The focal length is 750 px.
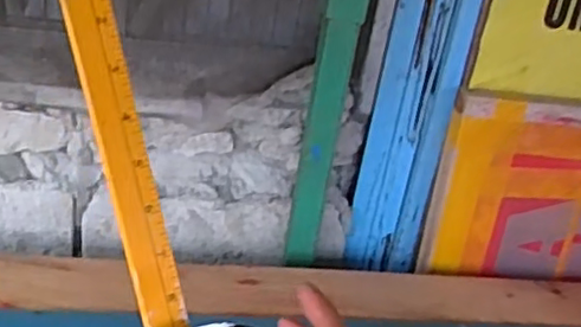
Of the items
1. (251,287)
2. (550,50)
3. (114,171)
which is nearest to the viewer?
(114,171)

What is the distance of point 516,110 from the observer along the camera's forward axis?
101.1 centimetres

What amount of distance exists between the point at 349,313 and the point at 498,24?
1.427ft

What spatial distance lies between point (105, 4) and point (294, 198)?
73.0 cm

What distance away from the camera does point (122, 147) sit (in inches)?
15.44

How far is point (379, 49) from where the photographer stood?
105.3cm

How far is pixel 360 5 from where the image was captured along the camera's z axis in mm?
937

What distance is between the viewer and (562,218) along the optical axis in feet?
3.621

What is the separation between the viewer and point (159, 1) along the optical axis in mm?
1026

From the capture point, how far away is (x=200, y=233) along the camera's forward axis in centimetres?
111.3

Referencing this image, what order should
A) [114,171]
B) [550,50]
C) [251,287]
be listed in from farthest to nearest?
[550,50] > [251,287] > [114,171]

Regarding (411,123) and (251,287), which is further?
(411,123)

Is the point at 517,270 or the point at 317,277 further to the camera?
the point at 517,270

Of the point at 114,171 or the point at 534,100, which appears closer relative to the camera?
the point at 114,171

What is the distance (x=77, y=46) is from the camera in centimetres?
37.9

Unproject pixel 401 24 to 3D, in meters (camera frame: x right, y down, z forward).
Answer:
(0.150, -0.188, 1.035)

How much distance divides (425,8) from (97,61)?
71.8 cm

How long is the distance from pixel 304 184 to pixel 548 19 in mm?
393

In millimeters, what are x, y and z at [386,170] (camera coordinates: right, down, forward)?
(144, 10, 1138)

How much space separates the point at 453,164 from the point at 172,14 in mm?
441

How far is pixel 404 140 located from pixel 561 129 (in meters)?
0.216

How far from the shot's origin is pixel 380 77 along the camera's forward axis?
1073mm

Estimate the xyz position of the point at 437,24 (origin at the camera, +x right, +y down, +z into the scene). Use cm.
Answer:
(19.8, -18.7, 103.4)
